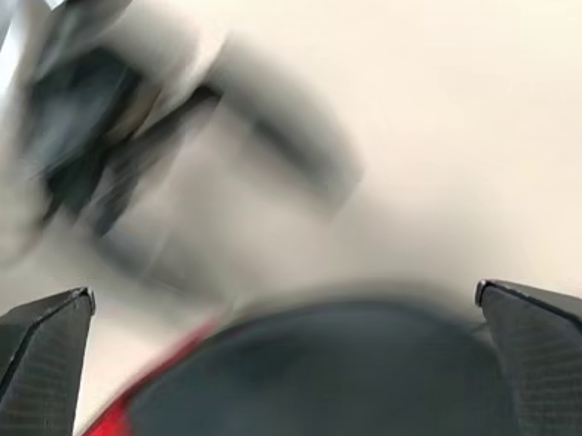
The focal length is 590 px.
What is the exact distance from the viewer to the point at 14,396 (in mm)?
65

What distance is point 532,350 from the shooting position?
0.300 feet

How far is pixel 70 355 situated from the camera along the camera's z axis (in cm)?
8.8

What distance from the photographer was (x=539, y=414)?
89 millimetres

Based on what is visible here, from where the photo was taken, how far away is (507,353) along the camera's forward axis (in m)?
0.100

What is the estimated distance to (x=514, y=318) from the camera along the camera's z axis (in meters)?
0.097

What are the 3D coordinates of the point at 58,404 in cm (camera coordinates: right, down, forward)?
(-3.4, 2.7, 8.1)

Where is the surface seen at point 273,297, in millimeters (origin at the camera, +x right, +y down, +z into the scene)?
(-8, 36, 267)

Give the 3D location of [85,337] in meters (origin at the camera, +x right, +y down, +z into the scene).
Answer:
(-0.036, 0.021, 0.098)

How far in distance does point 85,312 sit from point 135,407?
0.156 meters

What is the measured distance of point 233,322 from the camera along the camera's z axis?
0.259 m

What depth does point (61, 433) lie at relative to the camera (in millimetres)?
82

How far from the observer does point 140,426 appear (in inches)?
9.19
